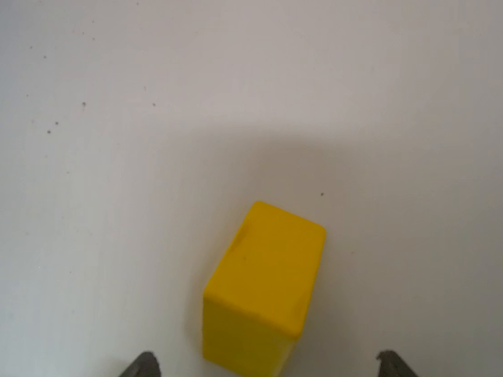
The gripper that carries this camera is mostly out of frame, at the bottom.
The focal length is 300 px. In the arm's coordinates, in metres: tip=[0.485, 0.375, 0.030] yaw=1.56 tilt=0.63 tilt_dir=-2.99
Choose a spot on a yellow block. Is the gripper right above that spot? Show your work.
Yellow block: pixel (262, 289)
Where the gripper would land: (267, 366)
Gap right in the picture ≈ 0.001 m
Gap up in the picture ≈ 0.024 m
Picture right, in the arm's axes = (cos(yaw), sin(yaw)) = (cos(1.56), sin(1.56)) = (0.011, 1.000)
Picture up, in the arm's axes = (-sin(yaw), cos(yaw)) = (-1.000, 0.011)
Move = gap right × picture right + gap up × picture up = 0.001 × (0.011, 1.000) + 0.024 × (-1.000, 0.011) = (-0.024, 0.001) m
Goal = tip + move = (0.485, 0.375) + (-0.024, 0.001) = (0.461, 0.376) m
Length of the move = √((-0.024)² + 0.001²) = 0.024 m
Lined up (within 0.02 m)? 0.024 ≥ 0.02, so no
